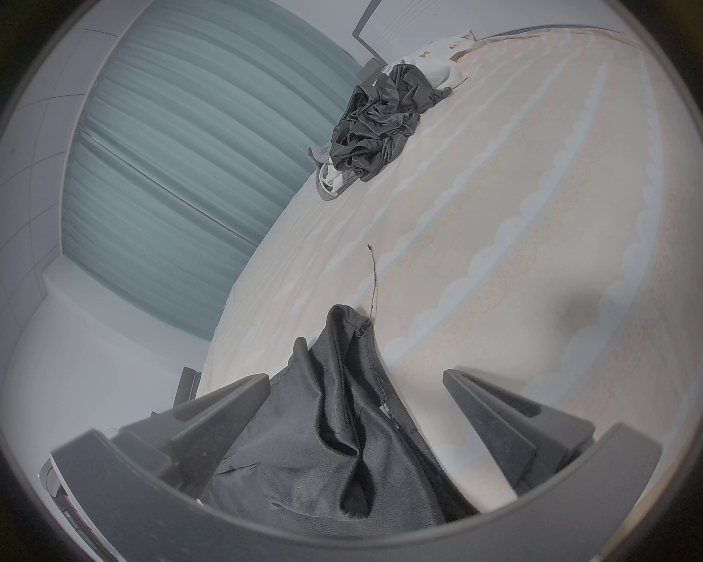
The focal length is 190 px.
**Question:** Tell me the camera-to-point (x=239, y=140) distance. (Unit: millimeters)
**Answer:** 1089 mm

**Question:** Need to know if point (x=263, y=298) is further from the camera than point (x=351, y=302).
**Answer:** yes

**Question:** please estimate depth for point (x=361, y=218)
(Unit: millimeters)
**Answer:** 258 mm

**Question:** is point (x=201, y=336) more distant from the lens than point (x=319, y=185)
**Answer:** yes

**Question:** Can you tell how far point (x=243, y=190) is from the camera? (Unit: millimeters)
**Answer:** 1321 mm

